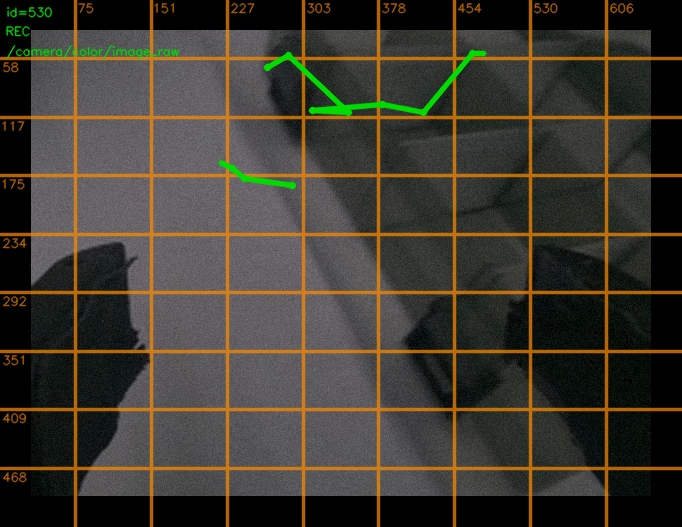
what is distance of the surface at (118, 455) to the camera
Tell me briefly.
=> The scene depth at the surface at (118, 455) is 13.5 cm.
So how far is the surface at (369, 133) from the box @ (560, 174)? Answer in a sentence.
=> In the real scene, the surface at (369, 133) and the box @ (560, 174) are separated by 7.0 cm, point to point.
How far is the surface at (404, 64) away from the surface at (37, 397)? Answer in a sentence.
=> The vector from the surface at (404, 64) to the surface at (37, 397) has a length of 18.8 cm.
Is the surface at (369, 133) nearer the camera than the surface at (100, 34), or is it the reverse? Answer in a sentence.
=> Looking at the surface at (369, 133) and the surface at (100, 34), the camera sits closer to the surface at (369, 133).
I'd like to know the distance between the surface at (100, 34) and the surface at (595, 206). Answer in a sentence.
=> Going straight from the surface at (100, 34) to the surface at (595, 206) covers 20.7 cm.
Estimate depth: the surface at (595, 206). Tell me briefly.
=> The scene depth at the surface at (595, 206) is 19.7 cm.
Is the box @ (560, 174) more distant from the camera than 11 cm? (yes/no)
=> yes
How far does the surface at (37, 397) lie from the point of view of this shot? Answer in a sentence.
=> Along the camera's viewing axis, the surface at (37, 397) is 6.0 cm out.
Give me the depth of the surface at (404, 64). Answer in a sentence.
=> The distance from the camera to the surface at (404, 64) is 21.5 cm.
